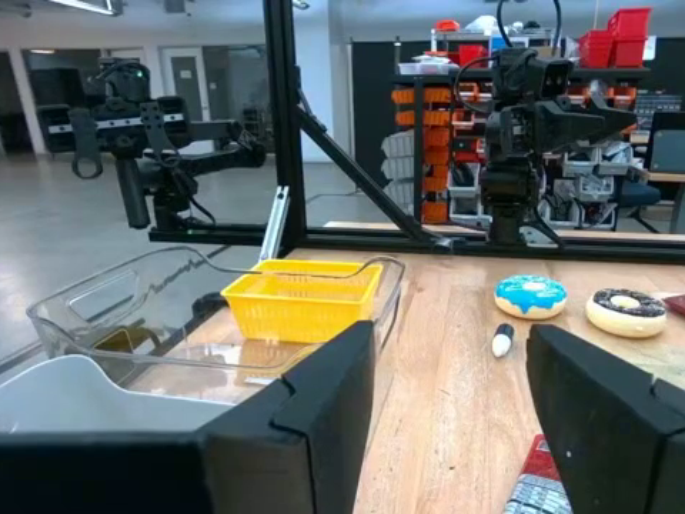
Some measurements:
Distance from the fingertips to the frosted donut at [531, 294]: 0.45 m.
